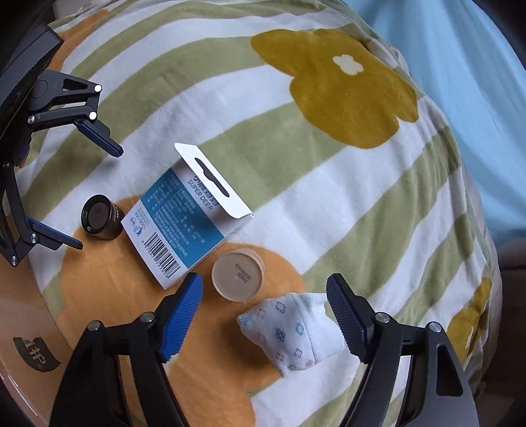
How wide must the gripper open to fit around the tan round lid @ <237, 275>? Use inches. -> 1.4 inches wide.
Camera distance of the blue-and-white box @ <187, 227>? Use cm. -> I'd estimate 12.9 centimeters.
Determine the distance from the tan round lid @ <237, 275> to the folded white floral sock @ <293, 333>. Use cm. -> 5.3 centimeters or so.
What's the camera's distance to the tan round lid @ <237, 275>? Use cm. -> The camera is 12.7 centimeters from the tan round lid @ <237, 275>.
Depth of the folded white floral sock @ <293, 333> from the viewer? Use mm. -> Around 116 millimeters.
